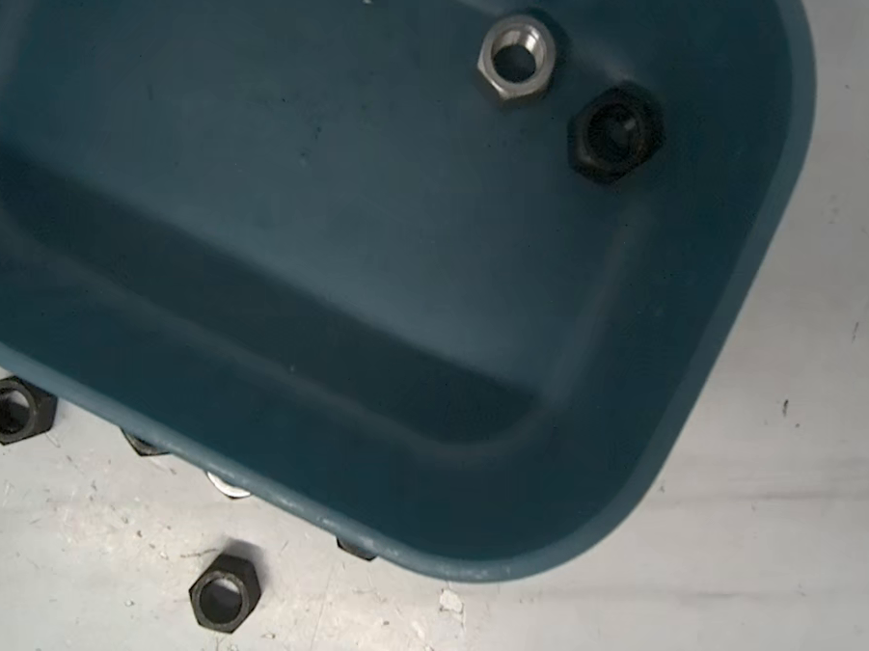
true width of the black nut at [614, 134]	3.0 centimeters
